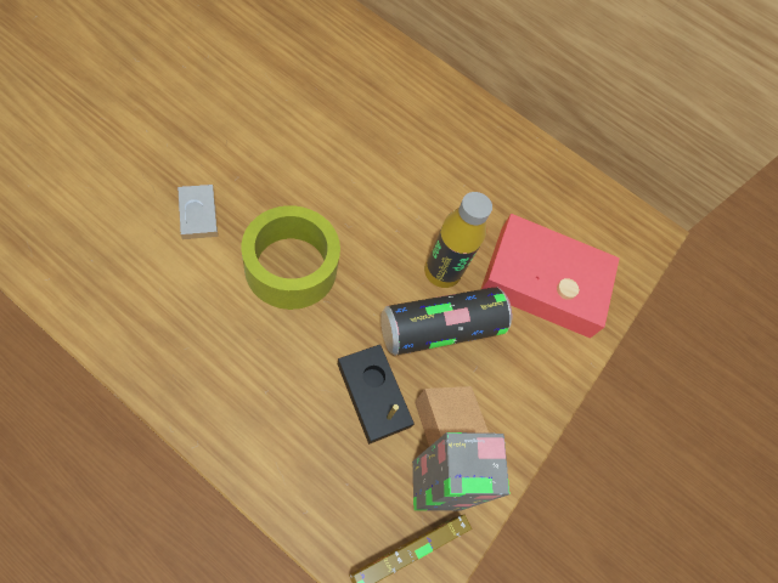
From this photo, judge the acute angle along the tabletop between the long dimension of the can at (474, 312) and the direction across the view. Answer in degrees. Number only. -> 15
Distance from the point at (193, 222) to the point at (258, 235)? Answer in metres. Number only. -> 0.09
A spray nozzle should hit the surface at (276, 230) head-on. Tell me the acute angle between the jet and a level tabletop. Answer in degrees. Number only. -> 0
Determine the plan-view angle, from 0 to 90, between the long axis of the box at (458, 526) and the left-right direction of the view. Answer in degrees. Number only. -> 26
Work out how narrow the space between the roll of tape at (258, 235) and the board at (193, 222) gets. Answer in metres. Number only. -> 0.04
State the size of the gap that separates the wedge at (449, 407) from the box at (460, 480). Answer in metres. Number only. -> 0.01
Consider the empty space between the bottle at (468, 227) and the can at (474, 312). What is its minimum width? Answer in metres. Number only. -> 0.02
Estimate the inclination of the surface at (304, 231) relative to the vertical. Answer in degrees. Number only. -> 0
